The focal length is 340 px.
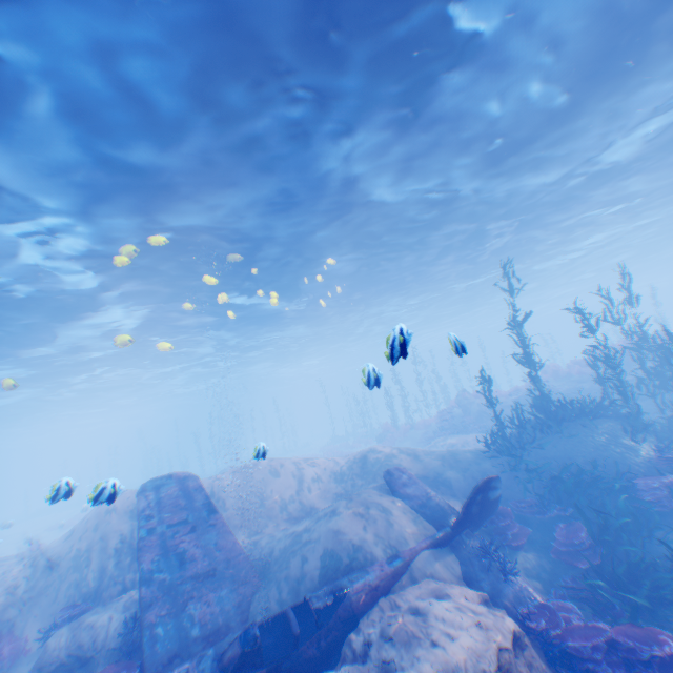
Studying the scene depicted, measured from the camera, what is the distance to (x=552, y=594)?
25.5ft

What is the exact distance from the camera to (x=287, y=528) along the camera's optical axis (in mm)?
10156

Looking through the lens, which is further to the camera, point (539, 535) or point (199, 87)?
point (539, 535)

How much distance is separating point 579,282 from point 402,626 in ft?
169

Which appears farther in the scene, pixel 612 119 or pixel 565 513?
pixel 612 119

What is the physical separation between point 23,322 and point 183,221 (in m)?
12.3

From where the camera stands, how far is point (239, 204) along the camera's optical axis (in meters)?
12.6

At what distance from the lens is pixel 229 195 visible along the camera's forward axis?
11.9 metres

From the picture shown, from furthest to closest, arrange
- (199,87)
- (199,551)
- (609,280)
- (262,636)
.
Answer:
(609,280) > (199,551) > (199,87) > (262,636)

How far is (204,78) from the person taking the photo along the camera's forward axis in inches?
309

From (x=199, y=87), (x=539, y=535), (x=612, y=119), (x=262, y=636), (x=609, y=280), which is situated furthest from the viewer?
(x=609, y=280)

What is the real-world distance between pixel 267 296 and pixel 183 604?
17111mm

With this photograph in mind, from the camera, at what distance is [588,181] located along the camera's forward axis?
17406 mm

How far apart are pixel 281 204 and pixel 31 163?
24.0 ft

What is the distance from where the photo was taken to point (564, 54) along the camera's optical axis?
376 inches

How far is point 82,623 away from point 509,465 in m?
13.3

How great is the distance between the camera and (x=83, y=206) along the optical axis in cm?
1082

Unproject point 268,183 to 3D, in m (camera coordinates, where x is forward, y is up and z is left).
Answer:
(11.83, 5.38, 2.38)

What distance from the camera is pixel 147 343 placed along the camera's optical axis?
26172 mm

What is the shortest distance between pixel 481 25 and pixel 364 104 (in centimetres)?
321

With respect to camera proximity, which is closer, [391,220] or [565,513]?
[565,513]

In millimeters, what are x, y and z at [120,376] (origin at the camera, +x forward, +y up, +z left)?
(34938, -4203, 22436)

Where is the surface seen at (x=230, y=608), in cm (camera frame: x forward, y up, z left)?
(786, -635, 247)
